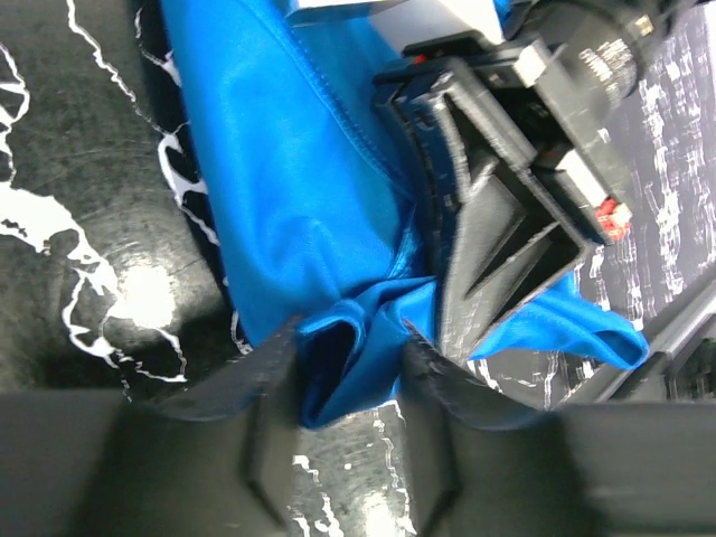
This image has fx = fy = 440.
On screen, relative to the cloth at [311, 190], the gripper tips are lower.
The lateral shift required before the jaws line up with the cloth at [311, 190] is 1.6 cm left.
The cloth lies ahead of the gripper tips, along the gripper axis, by 4.8 cm.
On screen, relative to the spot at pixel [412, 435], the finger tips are higher.
